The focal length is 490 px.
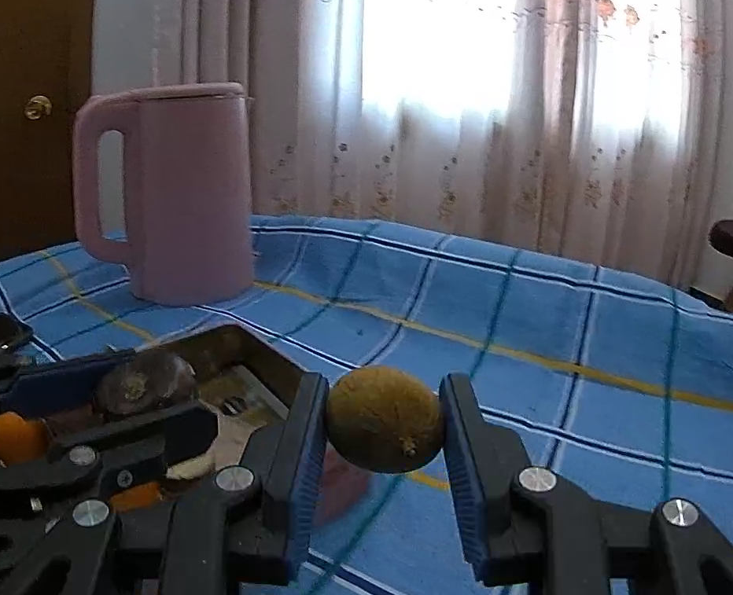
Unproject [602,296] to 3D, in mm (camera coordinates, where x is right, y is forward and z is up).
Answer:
(199, 375, -2)

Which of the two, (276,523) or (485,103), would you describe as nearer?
(276,523)

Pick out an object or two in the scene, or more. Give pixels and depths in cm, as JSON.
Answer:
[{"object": "brownish-green round fruit", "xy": [385, 418], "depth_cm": 10.7}, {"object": "tin", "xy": [257, 350], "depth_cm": 32.5}]

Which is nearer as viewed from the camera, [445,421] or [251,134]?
[445,421]

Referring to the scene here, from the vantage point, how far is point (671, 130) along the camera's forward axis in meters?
1.671

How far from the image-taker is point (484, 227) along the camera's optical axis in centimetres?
146.2

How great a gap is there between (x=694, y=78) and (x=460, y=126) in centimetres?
137.0

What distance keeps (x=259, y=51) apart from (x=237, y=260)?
28.08 inches

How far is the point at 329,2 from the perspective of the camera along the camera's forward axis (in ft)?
3.239

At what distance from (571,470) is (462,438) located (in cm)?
21.2

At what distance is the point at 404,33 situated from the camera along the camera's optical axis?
109.4 cm

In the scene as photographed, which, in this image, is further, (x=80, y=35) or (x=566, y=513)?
(x=80, y=35)

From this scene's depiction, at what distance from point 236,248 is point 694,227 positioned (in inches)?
90.80

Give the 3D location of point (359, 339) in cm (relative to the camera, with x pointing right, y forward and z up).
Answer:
(-0.6, 41.1, -3.6)

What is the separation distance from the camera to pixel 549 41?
121.7 centimetres

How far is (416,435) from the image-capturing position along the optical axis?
10.6cm

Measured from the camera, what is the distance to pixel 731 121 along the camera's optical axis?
1791mm

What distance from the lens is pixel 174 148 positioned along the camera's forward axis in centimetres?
41.0
